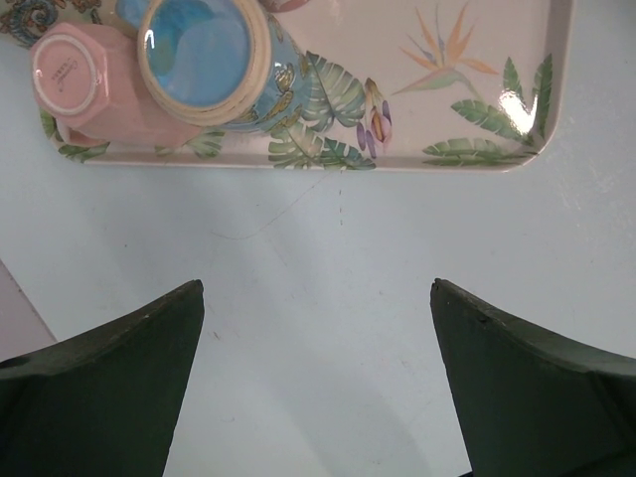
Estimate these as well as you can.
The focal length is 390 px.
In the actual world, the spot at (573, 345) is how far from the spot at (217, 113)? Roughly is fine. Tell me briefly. 8 inches or so.
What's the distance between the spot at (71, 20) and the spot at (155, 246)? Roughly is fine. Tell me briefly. 8 inches
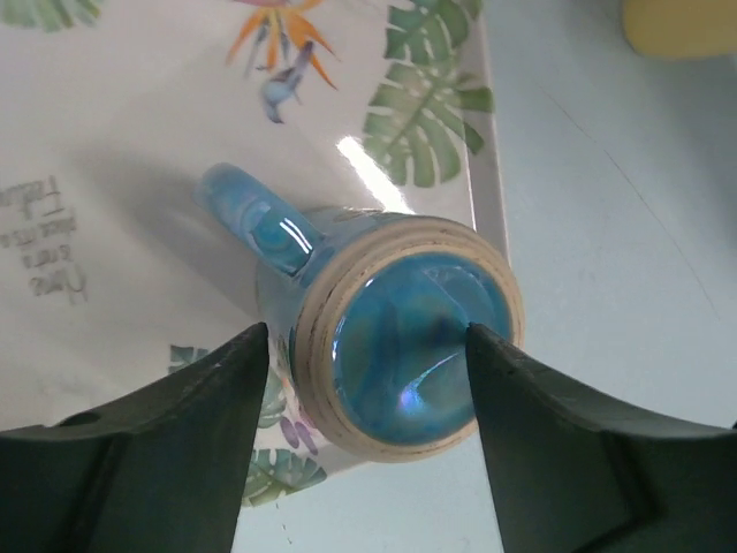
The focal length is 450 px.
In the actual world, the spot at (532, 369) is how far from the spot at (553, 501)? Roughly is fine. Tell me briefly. 1 inch or so.
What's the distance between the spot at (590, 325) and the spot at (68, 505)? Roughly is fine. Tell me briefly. 13 inches
